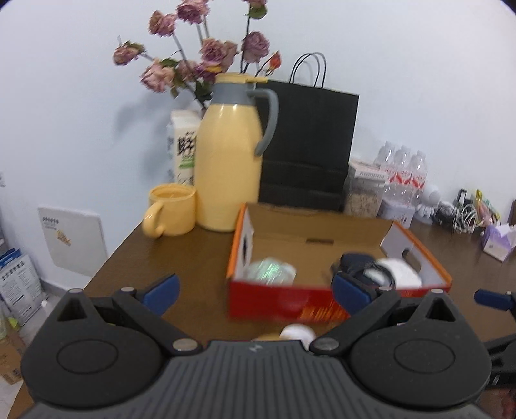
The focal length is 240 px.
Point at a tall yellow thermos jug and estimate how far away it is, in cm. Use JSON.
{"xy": [232, 144], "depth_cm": 42.6}
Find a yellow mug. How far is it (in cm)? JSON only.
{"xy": [171, 213], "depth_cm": 43.3}
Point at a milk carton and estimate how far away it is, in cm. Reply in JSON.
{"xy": [185, 122], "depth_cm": 49.7}
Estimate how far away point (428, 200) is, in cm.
65.2
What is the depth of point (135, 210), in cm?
77.3
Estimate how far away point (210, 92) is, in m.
0.51
